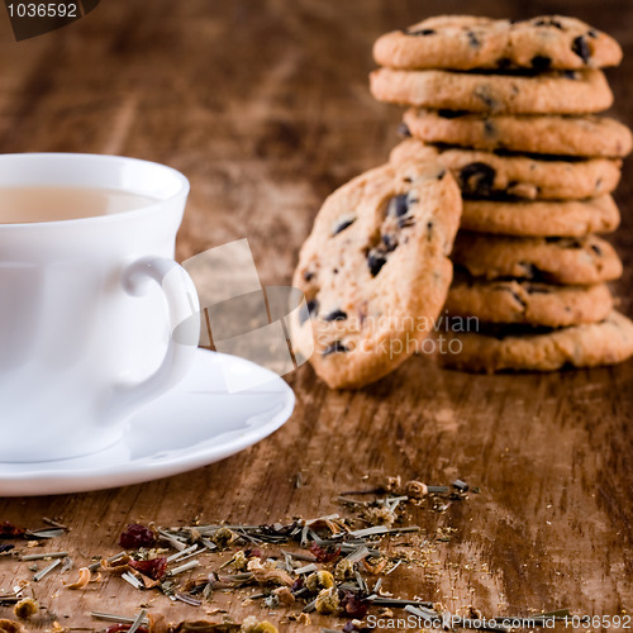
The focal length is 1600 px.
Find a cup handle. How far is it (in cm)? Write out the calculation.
Position in the image: (177, 319)
Edges: (152, 398), (172, 260)
Span in the image = √((172 - 152)² + (398 - 260)²) = 139 px
Physical span ≈ 3.6 cm
Depth = focal length · physical span / span in the image = 1600 · 3.6 / 139 = 41.4 cm
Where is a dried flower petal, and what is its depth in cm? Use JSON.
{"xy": [272, 577], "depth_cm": 38.3}
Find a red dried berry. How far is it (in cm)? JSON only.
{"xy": [151, 567], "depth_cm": 38.6}
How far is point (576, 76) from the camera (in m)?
0.51
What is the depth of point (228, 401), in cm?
44.4
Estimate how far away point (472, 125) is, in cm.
50.9
